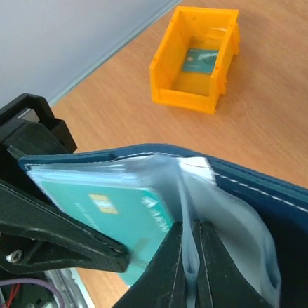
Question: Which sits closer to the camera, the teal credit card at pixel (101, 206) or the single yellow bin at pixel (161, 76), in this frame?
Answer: the teal credit card

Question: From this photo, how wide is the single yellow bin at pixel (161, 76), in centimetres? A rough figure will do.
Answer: 13 cm

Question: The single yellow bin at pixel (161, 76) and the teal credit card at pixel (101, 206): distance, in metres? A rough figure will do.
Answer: 0.42 m

